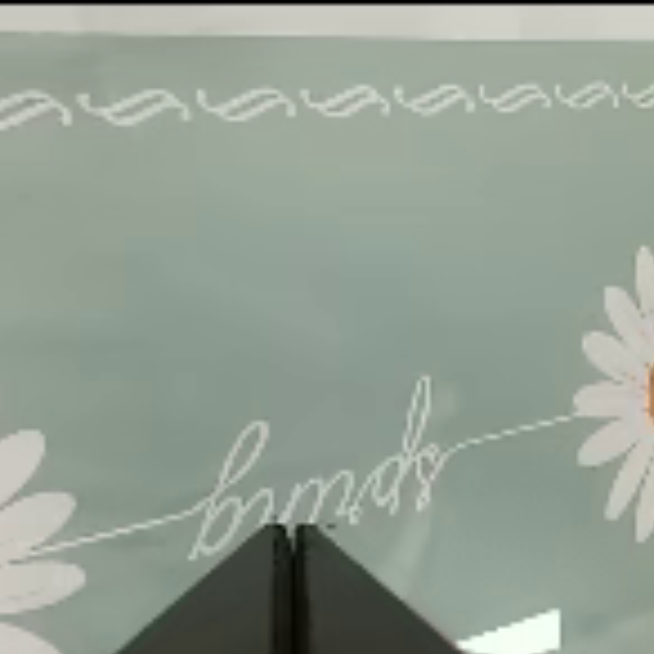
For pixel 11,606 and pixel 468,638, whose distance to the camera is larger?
pixel 468,638
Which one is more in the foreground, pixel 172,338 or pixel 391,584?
pixel 172,338
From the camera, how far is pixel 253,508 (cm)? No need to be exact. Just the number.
32
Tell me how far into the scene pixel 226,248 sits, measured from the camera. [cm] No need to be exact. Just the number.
31
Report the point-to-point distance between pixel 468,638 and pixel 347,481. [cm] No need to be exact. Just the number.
8
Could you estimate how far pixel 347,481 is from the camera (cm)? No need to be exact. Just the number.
34
